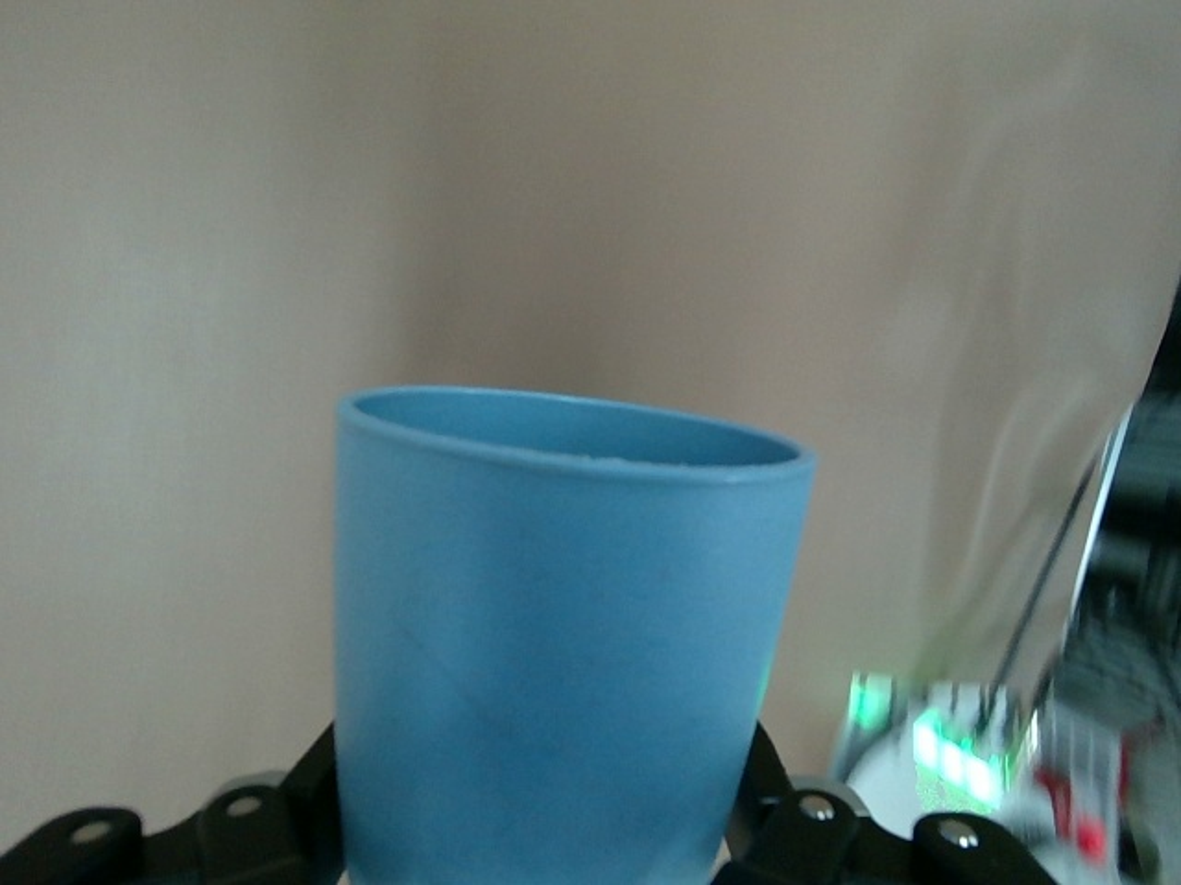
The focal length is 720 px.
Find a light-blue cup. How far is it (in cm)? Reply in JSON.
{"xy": [563, 566], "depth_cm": 9.2}
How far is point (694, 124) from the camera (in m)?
0.489
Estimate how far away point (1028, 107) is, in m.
0.602
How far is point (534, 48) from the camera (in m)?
0.442
